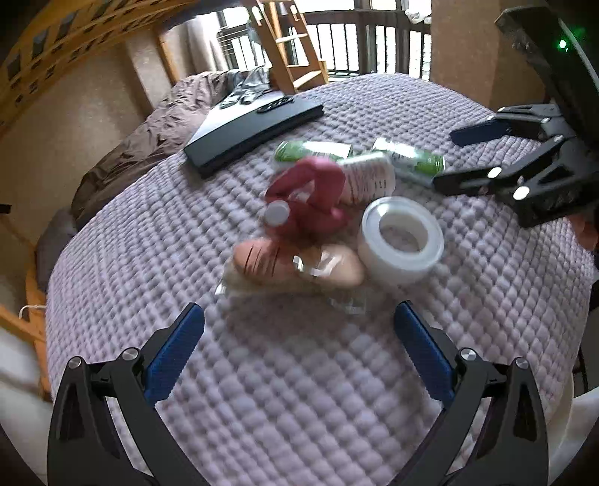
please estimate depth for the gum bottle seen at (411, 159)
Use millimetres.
152 millimetres.
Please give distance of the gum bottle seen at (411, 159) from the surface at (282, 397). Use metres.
Roughly 0.179 metres in a straight line.
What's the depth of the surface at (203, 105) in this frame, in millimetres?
1412 millimetres from the camera.
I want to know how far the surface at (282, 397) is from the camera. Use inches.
Roughly 3.8 inches.
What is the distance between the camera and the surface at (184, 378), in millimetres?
Roughly 105 millimetres.
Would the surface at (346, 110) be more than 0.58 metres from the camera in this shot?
No
